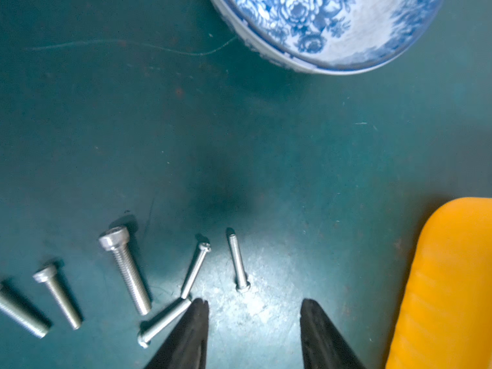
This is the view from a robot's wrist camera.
Where does the thin screw at <45, 277> lie vertically with respect to the gripper's line of approach, according to the wrist camera in meters?

Up: 0.002 metres

Hey, is the hand aimed at the blue flowered bowl at <329, 37> to within about 0.051 metres? Answer yes or no.

No

The thin screw at <45, 277> — left of the gripper or not? Answer yes or no.

Yes

